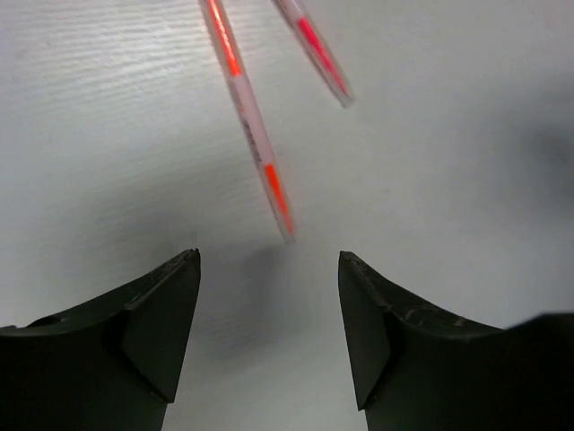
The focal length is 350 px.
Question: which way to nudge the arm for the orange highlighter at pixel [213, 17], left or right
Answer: Left!

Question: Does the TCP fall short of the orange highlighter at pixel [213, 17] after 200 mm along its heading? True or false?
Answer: False

